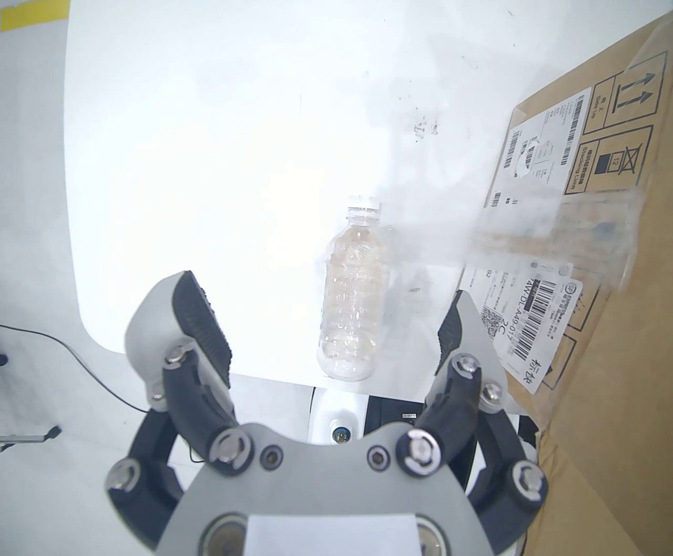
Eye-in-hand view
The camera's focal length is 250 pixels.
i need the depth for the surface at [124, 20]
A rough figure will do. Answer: 23 cm.
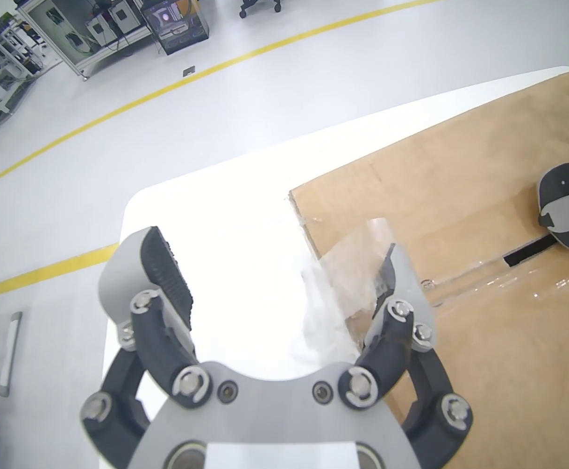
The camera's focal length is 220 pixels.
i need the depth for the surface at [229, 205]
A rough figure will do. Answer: 41 cm.
